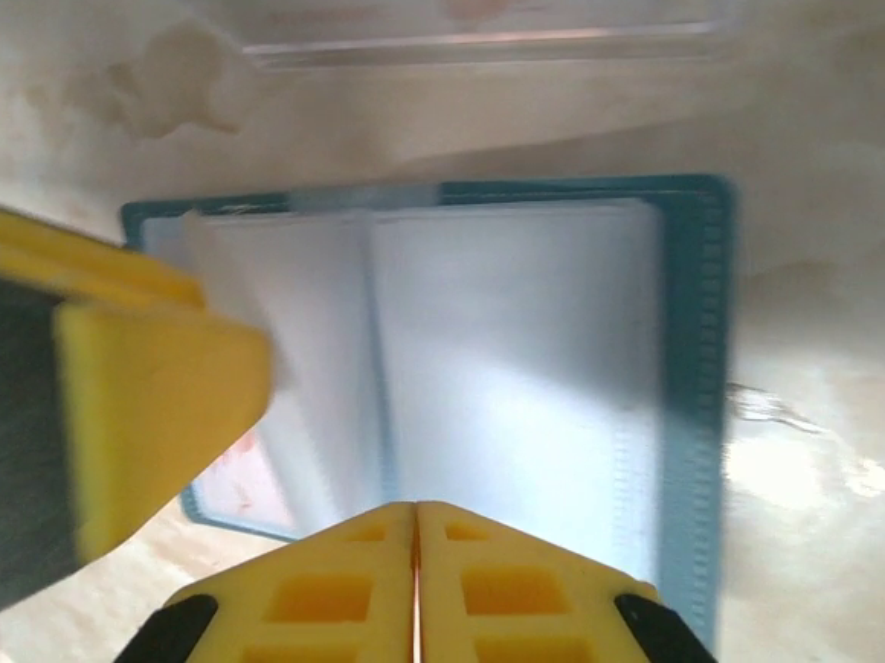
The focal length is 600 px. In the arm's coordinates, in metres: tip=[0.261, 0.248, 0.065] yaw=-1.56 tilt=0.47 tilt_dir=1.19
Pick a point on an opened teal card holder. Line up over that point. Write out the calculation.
Opened teal card holder: pixel (536, 374)
Spot straight below the gripper: (496, 422)
Offset right in the image ≈ 0.007 m
Offset up in the image ≈ 0.013 m
Image right, in the arm's axes = (cos(yaw), sin(yaw)) = (cos(-1.56), sin(-1.56)) = (0.011, -1.000)
Image up, in the arm's axes = (-sin(yaw), cos(yaw)) = (1.000, 0.011)
Move = offset right · image right + offset up · image up = 0.007 · (0.011, -1.000) + 0.013 · (1.000, 0.011) = (0.013, -0.007) m
Goal = tip + move = (0.261, 0.248) + (0.013, -0.007) = (0.274, 0.241) m
Distance to move = √(0.013² + (-0.007)²) = 0.015 m
Lined up before the move (within 0.02 m)? 0.015 < 0.02, so yes
